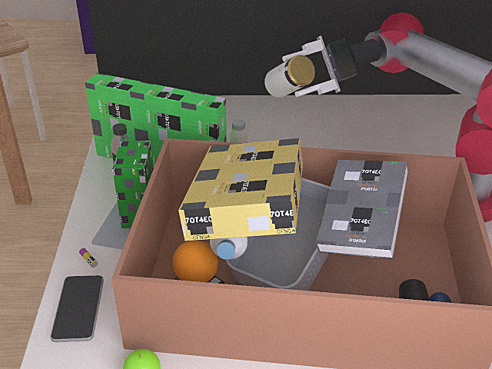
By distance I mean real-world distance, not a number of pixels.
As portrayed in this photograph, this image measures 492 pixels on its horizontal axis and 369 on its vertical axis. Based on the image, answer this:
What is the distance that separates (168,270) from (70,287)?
0.19 metres

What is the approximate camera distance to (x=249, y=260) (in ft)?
3.88

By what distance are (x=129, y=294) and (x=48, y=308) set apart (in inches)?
9.62

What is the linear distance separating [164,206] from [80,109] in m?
1.88

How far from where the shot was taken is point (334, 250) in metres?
1.08

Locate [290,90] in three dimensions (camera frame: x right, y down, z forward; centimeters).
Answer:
(9.8, -20.5, 135.5)

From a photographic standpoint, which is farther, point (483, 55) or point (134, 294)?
point (483, 55)

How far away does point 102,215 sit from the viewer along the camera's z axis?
1.34 meters

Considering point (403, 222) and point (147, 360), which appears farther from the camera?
point (403, 222)

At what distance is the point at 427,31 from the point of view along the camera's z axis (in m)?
1.67

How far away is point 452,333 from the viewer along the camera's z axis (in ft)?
3.13

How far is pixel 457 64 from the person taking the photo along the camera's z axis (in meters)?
1.28

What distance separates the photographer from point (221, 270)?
1.21 meters

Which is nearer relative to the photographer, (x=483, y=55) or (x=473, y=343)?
(x=473, y=343)

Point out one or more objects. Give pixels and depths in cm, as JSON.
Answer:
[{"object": "can", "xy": [290, 76], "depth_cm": 130.5}]

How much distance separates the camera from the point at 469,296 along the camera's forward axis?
3.603 ft

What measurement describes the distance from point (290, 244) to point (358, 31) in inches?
29.05

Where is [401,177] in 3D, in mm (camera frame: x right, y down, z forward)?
(278, -12, 1111)
